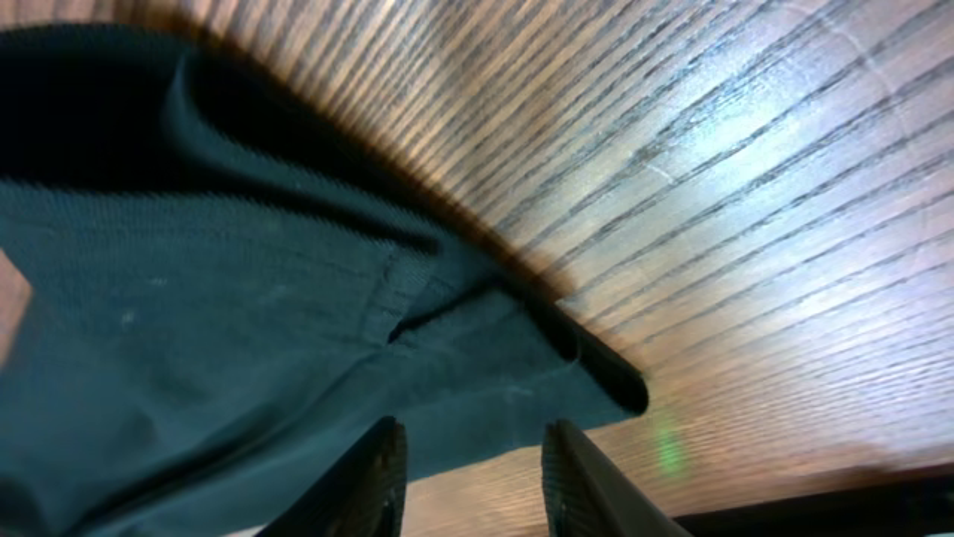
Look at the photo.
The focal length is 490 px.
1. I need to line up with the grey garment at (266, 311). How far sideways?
61 mm to the left
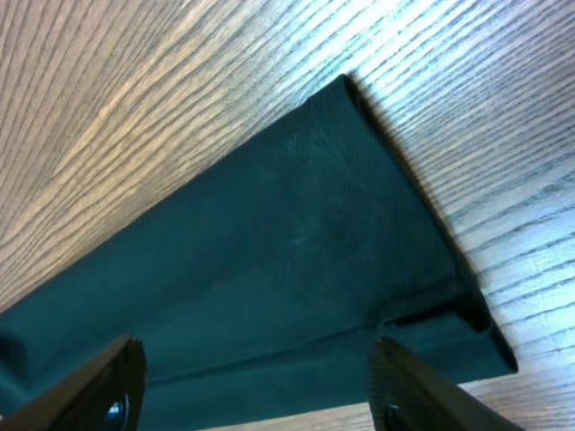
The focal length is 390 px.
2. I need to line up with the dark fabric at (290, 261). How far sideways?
20 mm to the right
